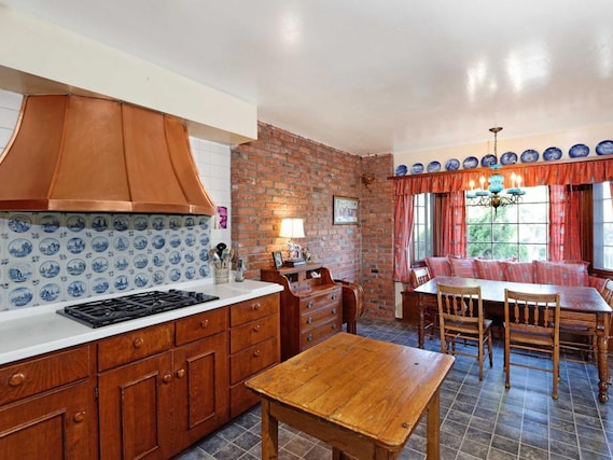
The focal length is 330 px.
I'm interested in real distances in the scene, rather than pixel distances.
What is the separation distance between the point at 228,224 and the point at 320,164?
164cm

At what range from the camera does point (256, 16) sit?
171cm

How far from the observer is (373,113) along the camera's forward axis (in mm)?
3194

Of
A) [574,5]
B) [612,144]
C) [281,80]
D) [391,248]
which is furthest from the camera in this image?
[391,248]

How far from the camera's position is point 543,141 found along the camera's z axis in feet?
12.7

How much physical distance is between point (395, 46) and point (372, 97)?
79 cm

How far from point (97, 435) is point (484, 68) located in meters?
3.23

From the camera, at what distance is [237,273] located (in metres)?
2.95

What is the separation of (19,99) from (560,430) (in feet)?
13.2

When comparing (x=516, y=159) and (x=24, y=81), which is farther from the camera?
(x=516, y=159)

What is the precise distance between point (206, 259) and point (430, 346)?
2.71 meters

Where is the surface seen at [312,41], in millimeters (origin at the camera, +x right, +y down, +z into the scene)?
(39, -1123, 1936)

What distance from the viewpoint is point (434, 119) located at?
3.38 m

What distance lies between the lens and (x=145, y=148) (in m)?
2.08

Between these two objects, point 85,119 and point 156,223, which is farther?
point 156,223

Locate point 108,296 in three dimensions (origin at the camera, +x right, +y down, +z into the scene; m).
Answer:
(-1.36, 0.46, 2.24)

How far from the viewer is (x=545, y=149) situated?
384cm

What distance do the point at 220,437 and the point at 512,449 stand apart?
1.89 metres

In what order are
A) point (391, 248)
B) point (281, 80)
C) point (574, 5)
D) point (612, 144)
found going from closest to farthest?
point (574, 5) → point (281, 80) → point (612, 144) → point (391, 248)

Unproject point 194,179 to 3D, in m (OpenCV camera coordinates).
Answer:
(-0.79, -0.36, 2.30)

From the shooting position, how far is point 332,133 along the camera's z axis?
3.84 m

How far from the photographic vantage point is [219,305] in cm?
223
